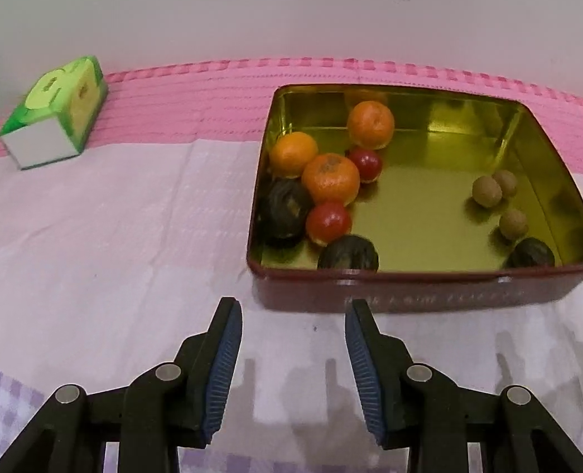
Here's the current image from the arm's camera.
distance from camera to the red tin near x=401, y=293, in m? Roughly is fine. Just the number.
0.18
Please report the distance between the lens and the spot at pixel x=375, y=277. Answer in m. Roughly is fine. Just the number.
0.17
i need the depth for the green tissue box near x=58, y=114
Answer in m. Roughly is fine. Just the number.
0.27
